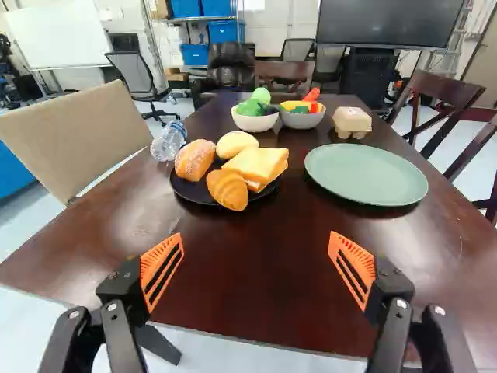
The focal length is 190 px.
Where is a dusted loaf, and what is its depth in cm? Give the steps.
Pixel: (194, 159)
Edge pixels: (180, 149), (208, 167)
Apparent size = √((208 − 180)² + (167 − 149)²) = 33 px
Physical size ≈ 7.0 cm
Depth = focal length × physical size ÷ apparent size = 190 × 7.0 ÷ 33 = 40.3 cm
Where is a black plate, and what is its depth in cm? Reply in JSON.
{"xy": [188, 193], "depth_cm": 36.8}
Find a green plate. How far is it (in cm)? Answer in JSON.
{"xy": [366, 175], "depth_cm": 41.4}
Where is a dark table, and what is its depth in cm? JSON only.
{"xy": [248, 264], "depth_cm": 25.7}
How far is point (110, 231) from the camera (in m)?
0.303
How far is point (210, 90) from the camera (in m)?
2.480
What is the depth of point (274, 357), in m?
0.689
